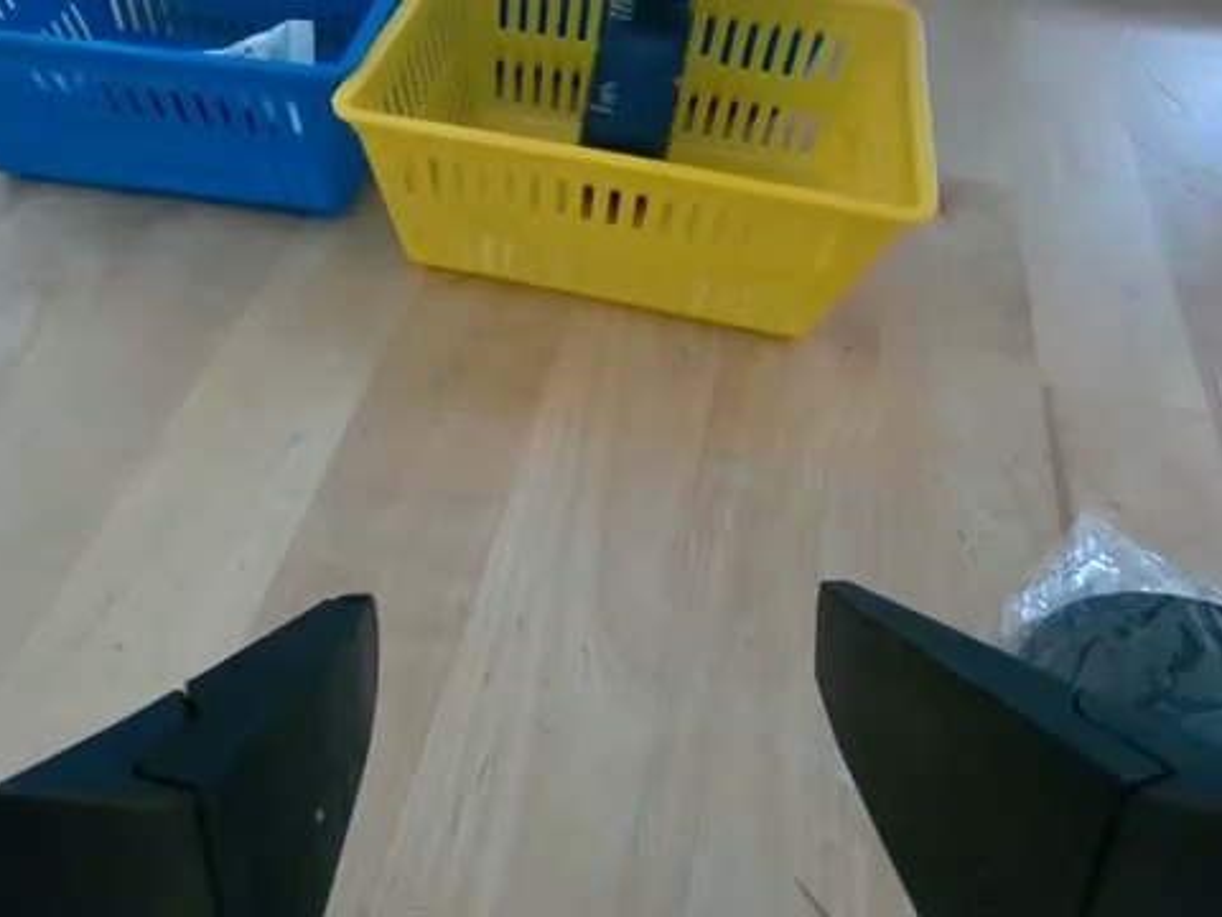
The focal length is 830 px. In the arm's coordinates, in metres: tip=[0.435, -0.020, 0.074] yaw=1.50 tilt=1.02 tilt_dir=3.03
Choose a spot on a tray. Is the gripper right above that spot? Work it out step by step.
Tray: at (714, 243)
Going straight down, the gripper lands at: (540, 795)
Offset right in the picture ≈ 0.045 m
Offset up in the picture ≈ 0.132 m
Picture right, in the arm's axes = (cos(yaw), sin(yaw)) = (cos(1.50), sin(1.50)) = (0.071, 0.997)
Picture up, in the arm's axes = (-sin(yaw), cos(yaw)) = (-0.997, 0.071)
Move = offset right · picture right + offset up · picture up = 0.045 · (0.071, 0.997) + 0.132 · (-0.997, 0.071) = (-0.128, 0.054) m
New position = tip + move = (0.435, -0.020) + (-0.128, 0.054) = (0.307, 0.034) m
Length of the move = √((-0.128)² + 0.054²) = 0.139 m
Lined up (within 0.02 m)? 0.139 ≥ 0.02, so no
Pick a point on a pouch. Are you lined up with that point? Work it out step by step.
Pouch: at (1146, 648)
Going straight down, the gripper lands at: (540, 795)
Offset right in the picture ≈ 0.135 m
Offset up in the picture ≈ 0.030 m
Picture right, in the arm's axes = (cos(yaw), sin(yaw)) = (cos(1.50), sin(1.50)) = (0.071, 0.997)
Picture up, in the arm's axes = (-sin(yaw), cos(yaw)) = (-0.997, 0.071)
Move = offset right · picture right + offset up · picture up = 0.135 · (0.071, 0.997) + 0.030 · (-0.997, 0.071) = (-0.020, 0.137) m
New position = tip + move = (0.435, -0.020) + (-0.020, 0.137) = (0.415, 0.117) m
Length of the move = √((-0.020)² + 0.137²) = 0.138 m
Lined up (within 0.02 m)? 0.138 ≥ 0.02, so no
